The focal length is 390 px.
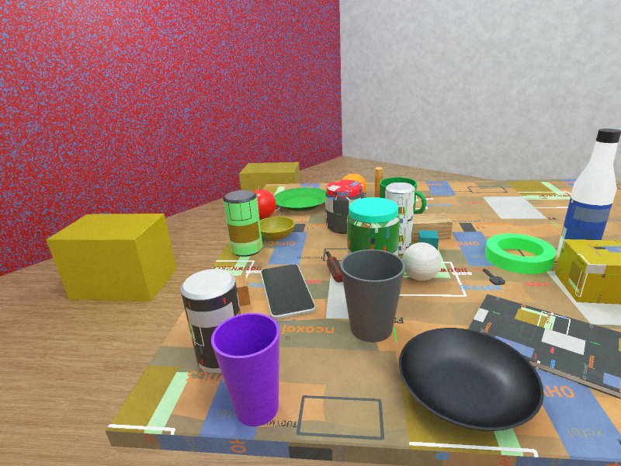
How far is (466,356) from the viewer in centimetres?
49.5

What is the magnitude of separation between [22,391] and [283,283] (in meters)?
1.714

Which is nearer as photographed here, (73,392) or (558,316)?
(558,316)

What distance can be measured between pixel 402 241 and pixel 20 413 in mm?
1778

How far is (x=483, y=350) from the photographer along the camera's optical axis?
1.612ft

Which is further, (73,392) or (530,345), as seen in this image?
(73,392)

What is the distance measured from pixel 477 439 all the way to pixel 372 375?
132 mm

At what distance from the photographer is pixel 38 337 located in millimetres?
2042

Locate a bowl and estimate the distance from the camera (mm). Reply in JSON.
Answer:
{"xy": [471, 379], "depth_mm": 465}

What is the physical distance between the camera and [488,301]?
593 mm

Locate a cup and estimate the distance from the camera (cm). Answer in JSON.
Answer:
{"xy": [372, 296], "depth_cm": 49.4}

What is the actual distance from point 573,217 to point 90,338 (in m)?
2.168

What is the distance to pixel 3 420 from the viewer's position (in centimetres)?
157.3

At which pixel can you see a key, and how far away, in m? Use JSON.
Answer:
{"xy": [494, 279], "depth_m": 0.658}

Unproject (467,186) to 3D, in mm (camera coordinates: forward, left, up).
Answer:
(1099, -446, 133)

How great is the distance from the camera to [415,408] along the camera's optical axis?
0.436 m

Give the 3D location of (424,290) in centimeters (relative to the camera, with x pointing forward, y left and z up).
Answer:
(64.4, -19.0, -9.6)

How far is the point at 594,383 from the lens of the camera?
1.459ft

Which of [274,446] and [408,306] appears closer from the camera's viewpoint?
[274,446]

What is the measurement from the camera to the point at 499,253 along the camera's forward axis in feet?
2.279
